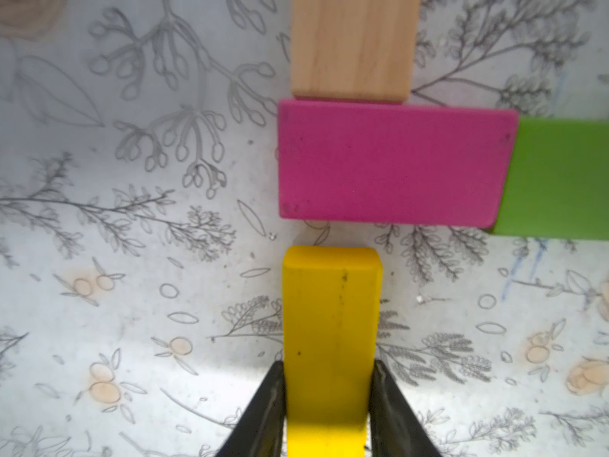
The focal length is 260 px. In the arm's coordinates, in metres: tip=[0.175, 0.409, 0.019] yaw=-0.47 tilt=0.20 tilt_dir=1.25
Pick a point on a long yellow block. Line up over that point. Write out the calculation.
Long yellow block: pixel (332, 278)
Going straight down, the gripper lands at: (328, 374)
Offset right in the image ≈ 0.001 m
Offset up in the image ≈ 0.041 m
Image right, in the arm's axes = (cos(yaw), sin(yaw)) = (cos(-0.47), sin(-0.47)) = (0.892, -0.453)
Image up, in the arm's axes = (-sin(yaw), cos(yaw)) = (0.453, 0.892)
Move = offset right × image right + offset up × image up = 0.001 × (0.892, -0.453) + 0.041 × (0.453, 0.892) = (0.019, 0.036) m
New position = tip + move = (0.175, 0.409) + (0.019, 0.036) = (0.194, 0.445) m
Length of the move = √(0.019² + 0.036²) = 0.041 m
Lined up before the move (within 0.02 m)? 0.041 ≥ 0.02, so no
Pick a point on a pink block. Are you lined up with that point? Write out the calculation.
Pink block: pixel (400, 164)
Going straight down, the gripper lands at: (328, 374)
Offset right in the image ≈ 0.019 m
Offset up in the image ≈ 0.071 m
Image right, in the arm's axes = (cos(yaw), sin(yaw)) = (cos(-0.47), sin(-0.47)) = (0.892, -0.453)
Image up, in the arm's axes = (-sin(yaw), cos(yaw)) = (0.453, 0.892)
Move = offset right × image right + offset up × image up = 0.019 × (0.892, -0.453) + 0.071 × (0.453, 0.892) = (0.049, 0.055) m
New position = tip + move = (0.175, 0.409) + (0.049, 0.055) = (0.224, 0.464) m
Length of the move = √(0.049² + 0.055²) = 0.074 m
Lined up (within 0.02 m)? 0.074 ≥ 0.02, so no
